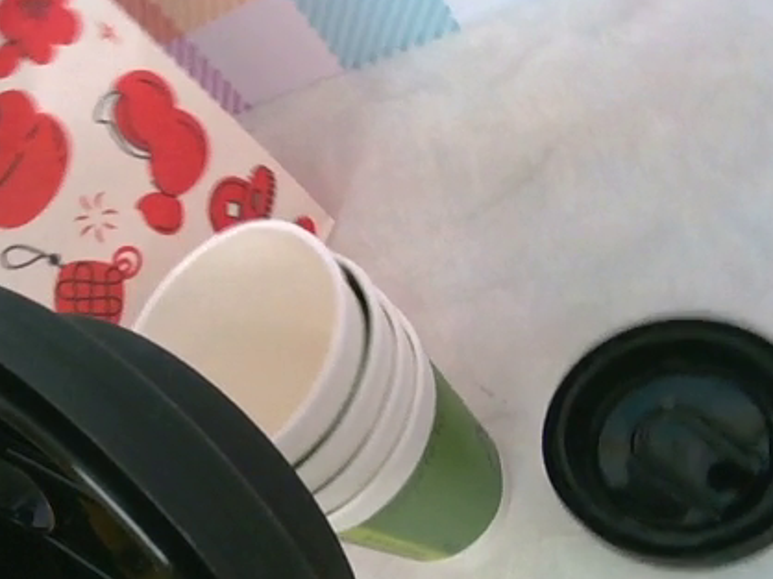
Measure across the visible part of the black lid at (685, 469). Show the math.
Physical span ≈ 8.8 cm
Edges: (685, 319), (685, 563)
Span in the image = 563 - 319 = 244 px
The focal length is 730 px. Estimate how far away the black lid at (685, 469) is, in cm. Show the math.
Depth = focal length * physical span / span in the image = 730 * 8.8 / 244 = 26.3 cm
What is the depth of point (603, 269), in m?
0.333
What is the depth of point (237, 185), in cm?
39.2
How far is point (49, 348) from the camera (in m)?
0.060
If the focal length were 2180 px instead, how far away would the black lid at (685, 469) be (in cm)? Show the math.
Depth = focal length * physical span / span in the image = 2180 * 8.8 / 244 = 78.6 cm
